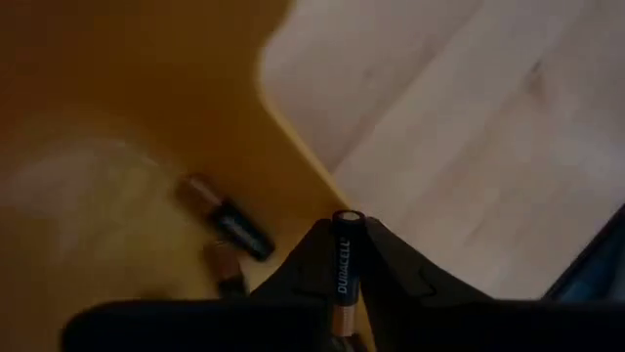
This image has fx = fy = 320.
Which has the lower depth value, pixel x=257, y=276 or pixel x=448, y=164? Reply in plain English. Pixel x=257, y=276 is the nearer one.
Tell me: pixel x=400, y=40 or pixel x=140, y=117, which is nearer the camera? Reply in plain English. Pixel x=140, y=117, it seems.
I'd like the distance from the camera to pixel x=67, y=275. Use millimetres. Reply in plain English. It's 106 millimetres away.
Judging from the image, how far is pixel x=17, y=129 from pixel x=400, y=40? Use millimetres. Reply in plain English. It comes to 134 millimetres.
